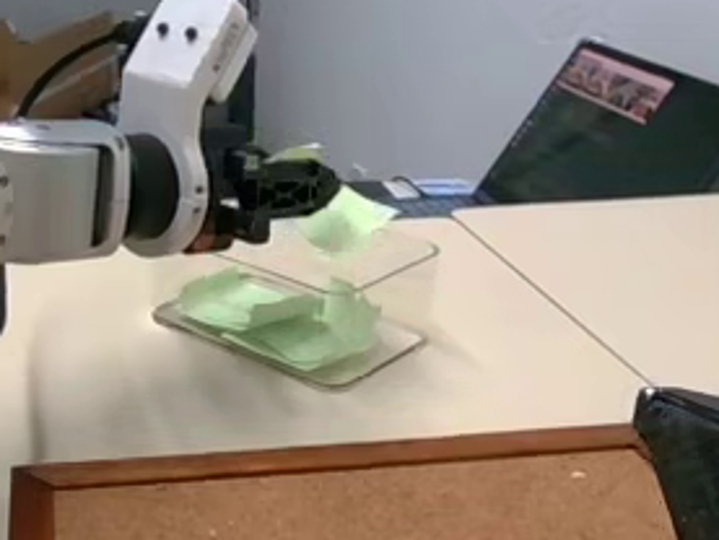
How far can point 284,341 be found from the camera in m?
0.57

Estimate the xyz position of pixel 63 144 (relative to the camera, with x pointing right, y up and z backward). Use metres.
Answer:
(-0.122, 0.052, -0.411)

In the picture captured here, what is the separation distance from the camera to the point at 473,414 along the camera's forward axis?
524 mm

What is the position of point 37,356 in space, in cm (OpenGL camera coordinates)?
(-17.5, -4.7, -53.4)

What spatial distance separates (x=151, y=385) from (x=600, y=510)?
225mm

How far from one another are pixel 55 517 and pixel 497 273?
1.302 ft

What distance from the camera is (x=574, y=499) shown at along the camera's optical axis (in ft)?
1.42

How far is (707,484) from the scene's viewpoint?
9.6cm

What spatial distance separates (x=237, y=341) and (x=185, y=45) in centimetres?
17.9

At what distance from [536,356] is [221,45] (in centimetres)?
25.4

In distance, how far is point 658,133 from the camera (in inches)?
44.41

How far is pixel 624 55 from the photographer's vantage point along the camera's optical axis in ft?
4.02

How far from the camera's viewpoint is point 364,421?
0.50m

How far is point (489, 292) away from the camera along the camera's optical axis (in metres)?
0.68

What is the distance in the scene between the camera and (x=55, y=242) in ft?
1.38

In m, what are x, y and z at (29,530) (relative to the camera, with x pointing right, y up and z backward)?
(-0.128, -0.102, -0.378)
